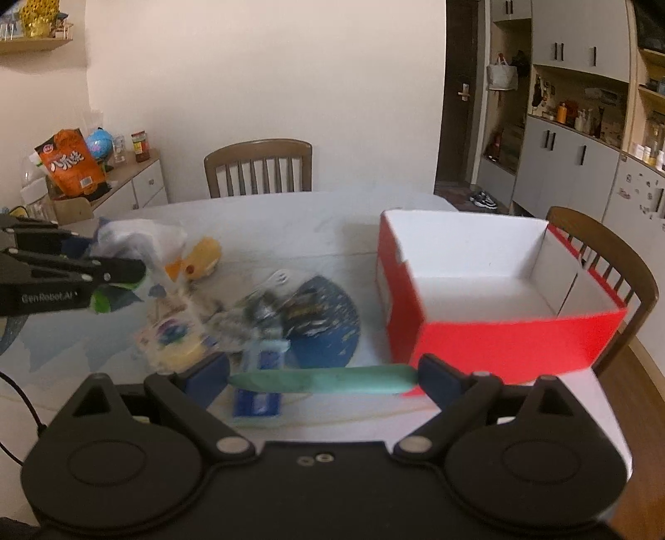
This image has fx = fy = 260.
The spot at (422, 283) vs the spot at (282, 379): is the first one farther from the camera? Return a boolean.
True
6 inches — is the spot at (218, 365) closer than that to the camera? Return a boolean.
True
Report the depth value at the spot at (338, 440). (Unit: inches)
7.8
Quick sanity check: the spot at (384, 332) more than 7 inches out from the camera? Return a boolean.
True
